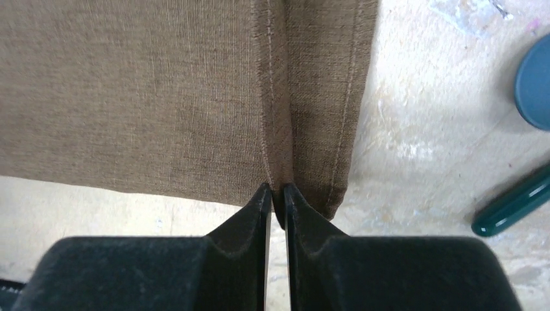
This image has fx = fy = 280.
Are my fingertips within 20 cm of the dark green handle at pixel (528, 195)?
yes
